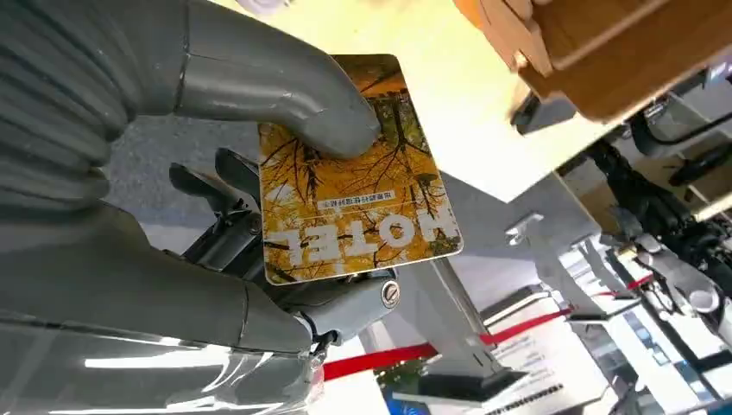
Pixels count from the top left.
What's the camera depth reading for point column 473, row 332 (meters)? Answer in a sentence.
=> The depth is 1.38 m.
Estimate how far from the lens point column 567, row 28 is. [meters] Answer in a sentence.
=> Its depth is about 0.14 m.
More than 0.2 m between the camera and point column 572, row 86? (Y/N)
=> N
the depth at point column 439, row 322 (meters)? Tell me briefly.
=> Depth: 1.30 m.
